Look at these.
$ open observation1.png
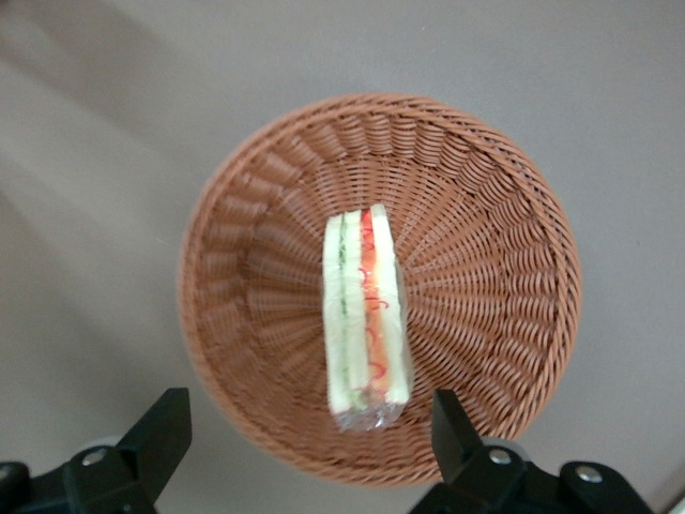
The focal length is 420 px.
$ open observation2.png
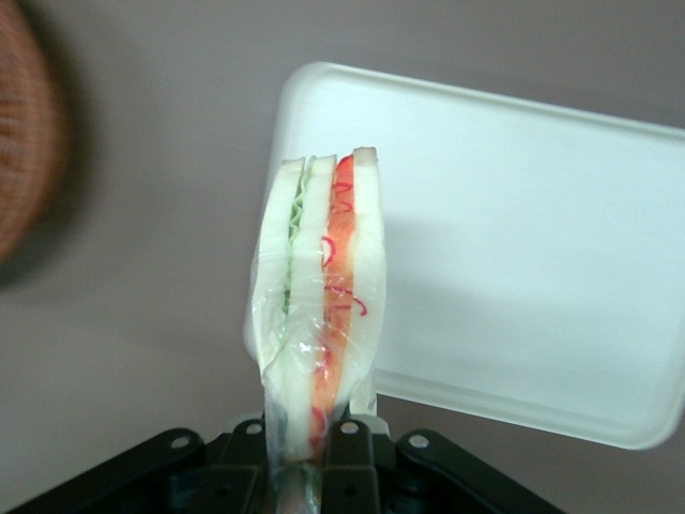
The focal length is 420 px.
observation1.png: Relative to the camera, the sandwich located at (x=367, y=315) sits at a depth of 25.7 centimeters.
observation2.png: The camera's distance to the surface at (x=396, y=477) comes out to 10.6 centimeters.
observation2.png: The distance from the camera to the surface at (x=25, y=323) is 40.4 centimeters.
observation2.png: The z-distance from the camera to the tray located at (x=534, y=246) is 34.6 centimeters.
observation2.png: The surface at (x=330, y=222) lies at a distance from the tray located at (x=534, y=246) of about 25.8 centimeters.
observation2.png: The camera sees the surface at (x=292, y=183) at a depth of 16.2 centimeters.
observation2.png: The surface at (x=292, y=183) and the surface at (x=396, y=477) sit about 10.8 centimeters from each other.
